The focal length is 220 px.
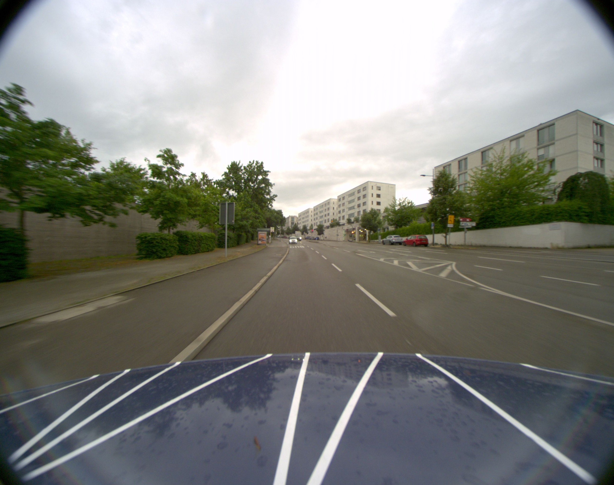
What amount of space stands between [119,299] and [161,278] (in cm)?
289

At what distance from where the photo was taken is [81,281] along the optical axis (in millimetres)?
7579

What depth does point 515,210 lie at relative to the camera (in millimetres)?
22333

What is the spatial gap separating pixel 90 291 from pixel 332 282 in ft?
25.0

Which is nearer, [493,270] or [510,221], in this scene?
[493,270]

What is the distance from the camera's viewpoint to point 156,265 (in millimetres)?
11877

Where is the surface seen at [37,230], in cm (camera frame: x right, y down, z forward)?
(-1339, -74, 1066)

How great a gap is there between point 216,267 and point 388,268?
9283 millimetres

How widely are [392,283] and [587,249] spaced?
24.3 metres

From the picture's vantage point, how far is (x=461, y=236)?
95.8 ft

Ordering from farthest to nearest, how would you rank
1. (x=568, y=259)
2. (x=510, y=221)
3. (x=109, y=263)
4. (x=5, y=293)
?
(x=510, y=221) > (x=568, y=259) > (x=109, y=263) > (x=5, y=293)

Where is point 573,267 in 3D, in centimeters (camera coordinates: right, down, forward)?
(1277, 108, 1040)

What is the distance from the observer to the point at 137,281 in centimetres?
771

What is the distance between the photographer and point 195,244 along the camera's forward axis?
17465 mm

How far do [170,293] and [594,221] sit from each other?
1242 inches

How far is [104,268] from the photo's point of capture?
10.3 meters

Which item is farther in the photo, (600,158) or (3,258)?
(600,158)

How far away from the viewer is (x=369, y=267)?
40.0 feet

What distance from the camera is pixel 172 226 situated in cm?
1524

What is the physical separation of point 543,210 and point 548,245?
3359 millimetres

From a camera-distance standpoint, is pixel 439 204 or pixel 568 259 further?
pixel 439 204

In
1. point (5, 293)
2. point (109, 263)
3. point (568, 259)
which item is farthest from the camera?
point (568, 259)

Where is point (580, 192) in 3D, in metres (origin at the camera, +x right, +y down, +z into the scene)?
(24.72, -4.76, 19.54)
